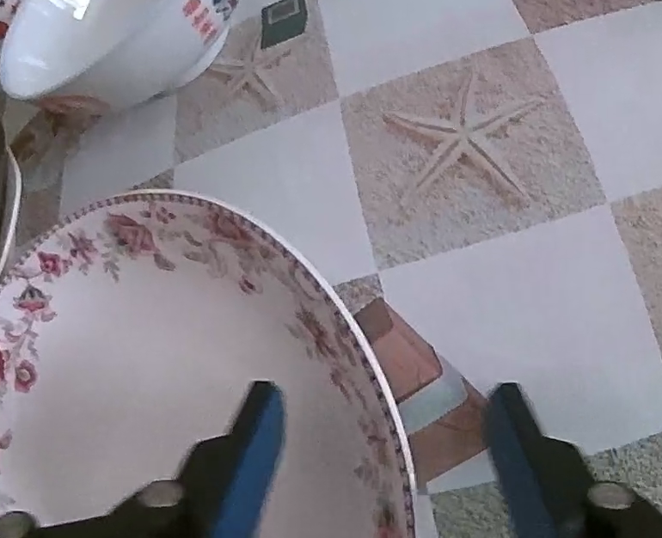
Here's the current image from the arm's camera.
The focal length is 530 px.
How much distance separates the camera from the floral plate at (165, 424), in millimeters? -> 152
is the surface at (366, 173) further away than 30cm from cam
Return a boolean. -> False
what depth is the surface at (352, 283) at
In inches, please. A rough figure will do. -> 6
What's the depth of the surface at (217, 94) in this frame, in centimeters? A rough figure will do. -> 19
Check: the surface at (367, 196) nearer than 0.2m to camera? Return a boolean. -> True
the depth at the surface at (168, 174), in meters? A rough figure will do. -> 0.19
